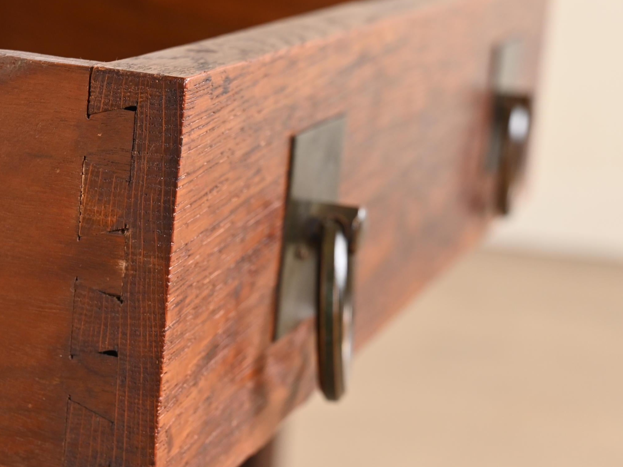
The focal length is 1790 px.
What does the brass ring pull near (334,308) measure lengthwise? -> approx. 5.0 cm
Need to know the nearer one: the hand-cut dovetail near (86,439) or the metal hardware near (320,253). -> the hand-cut dovetail
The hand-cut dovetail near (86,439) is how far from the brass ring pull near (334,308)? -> approx. 10.6 cm
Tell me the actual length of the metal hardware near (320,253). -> approx. 7.6 cm
